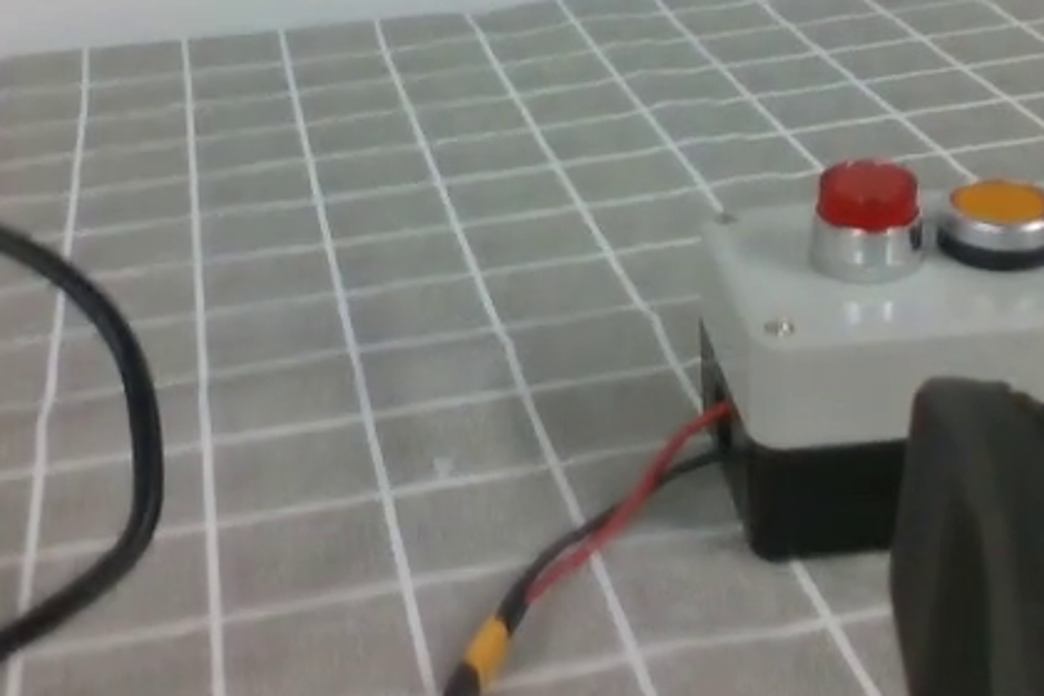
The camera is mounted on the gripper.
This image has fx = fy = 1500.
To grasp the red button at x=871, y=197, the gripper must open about 24 mm.
